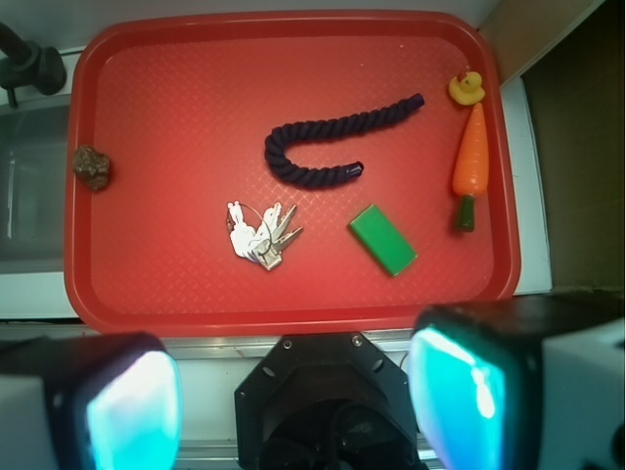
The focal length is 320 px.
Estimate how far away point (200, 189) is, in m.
0.30
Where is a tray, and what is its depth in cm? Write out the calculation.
Location: (177, 295)
Opposite edges: (67, 177), (509, 169)
Apparent span = √((509 - 67)² + (177 - 169)²) = 442 px
Real span ≈ 40.7 cm
Depth = focal length · real span / apparent span = 320 · 40.7 / 442 = 29.5 cm
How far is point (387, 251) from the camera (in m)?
0.29
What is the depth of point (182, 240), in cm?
29.2
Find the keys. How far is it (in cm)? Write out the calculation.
Location: (262, 236)
Opposite edges: (230, 235), (296, 237)
Apparent span = √((296 - 230)² + (237 - 235)²) = 66 px
Real span ≈ 5.9 cm
Depth = focal length · real span / apparent span = 320 · 5.9 / 66 = 28.6 cm
